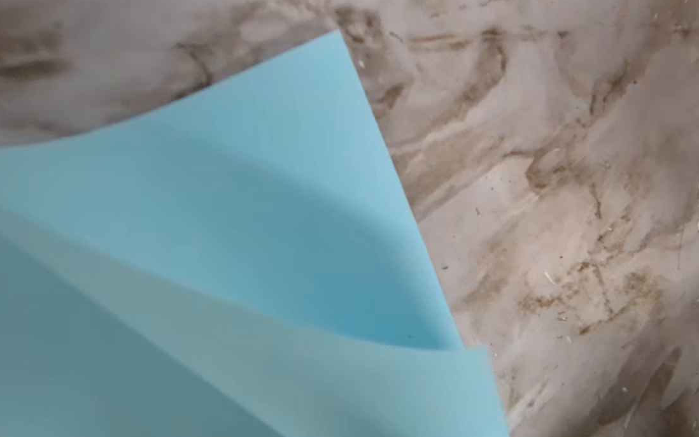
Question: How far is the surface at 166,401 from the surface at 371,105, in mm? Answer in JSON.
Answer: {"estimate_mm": 79}

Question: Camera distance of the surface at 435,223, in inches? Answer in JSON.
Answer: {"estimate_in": 4}

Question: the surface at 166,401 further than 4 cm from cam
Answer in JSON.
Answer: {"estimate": true}

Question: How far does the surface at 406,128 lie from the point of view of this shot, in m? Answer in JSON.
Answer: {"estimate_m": 0.11}

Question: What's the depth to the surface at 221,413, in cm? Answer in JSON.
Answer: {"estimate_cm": 10}

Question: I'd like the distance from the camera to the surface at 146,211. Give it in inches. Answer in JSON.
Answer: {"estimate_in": 4}

